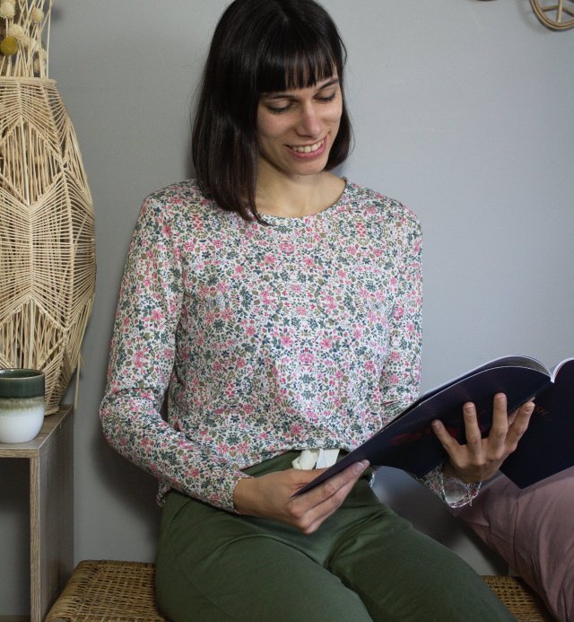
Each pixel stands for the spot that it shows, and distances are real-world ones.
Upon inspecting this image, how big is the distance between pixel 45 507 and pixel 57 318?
295 millimetres

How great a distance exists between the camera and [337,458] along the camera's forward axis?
1293mm

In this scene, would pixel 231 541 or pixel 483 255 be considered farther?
pixel 483 255

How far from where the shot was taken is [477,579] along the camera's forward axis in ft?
3.64

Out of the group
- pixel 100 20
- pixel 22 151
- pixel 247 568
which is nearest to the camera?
pixel 247 568

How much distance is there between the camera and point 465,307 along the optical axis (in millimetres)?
1616

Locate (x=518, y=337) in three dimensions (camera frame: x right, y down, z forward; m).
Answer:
(0.46, 0.05, 1.63)

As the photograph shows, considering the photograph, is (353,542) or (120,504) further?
(120,504)

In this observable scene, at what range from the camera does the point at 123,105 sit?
4.98 feet

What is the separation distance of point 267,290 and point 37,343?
0.38 m

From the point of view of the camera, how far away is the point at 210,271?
1.29m

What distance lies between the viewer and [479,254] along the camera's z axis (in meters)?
1.60

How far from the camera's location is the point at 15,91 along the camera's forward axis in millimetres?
1271

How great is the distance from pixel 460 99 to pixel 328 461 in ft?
2.46

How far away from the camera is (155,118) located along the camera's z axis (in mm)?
1524

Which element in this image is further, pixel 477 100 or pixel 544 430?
pixel 477 100

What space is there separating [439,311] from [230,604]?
0.78 metres

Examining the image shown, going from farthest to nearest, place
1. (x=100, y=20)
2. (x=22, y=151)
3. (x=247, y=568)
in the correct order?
(x=100, y=20) > (x=22, y=151) > (x=247, y=568)

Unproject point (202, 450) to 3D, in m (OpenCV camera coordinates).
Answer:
(-0.12, 0.20, 1.18)

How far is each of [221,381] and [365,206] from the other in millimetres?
394

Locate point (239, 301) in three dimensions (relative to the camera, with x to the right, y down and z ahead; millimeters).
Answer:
(-72, -15, 1272)

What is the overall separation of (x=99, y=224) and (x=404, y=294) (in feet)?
1.91

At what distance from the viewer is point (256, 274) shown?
129 cm
